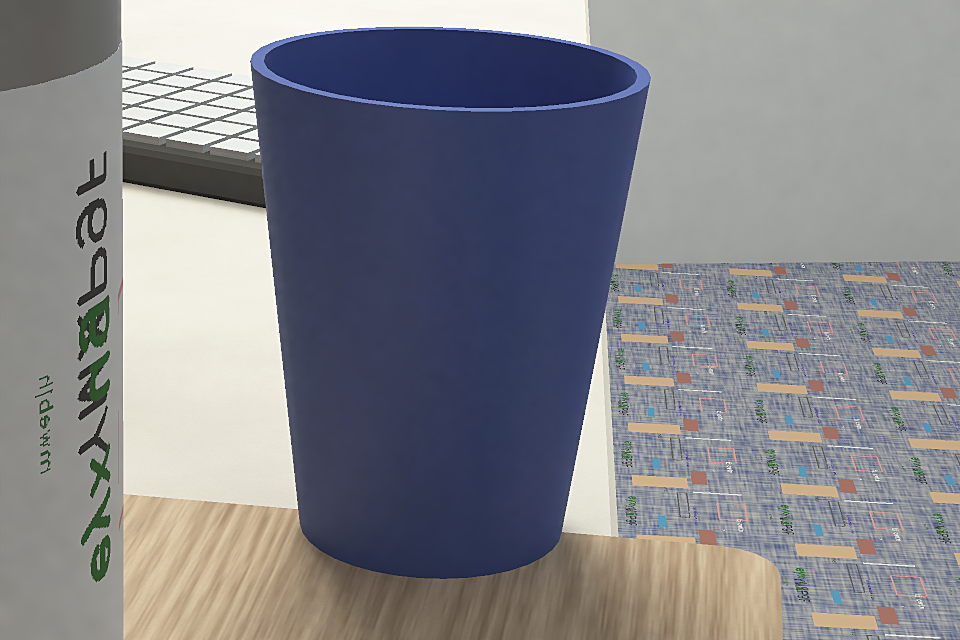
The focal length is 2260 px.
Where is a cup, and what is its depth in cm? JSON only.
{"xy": [441, 280], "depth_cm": 48.3}
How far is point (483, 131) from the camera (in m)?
0.470
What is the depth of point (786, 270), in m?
4.060
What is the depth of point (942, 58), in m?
4.037
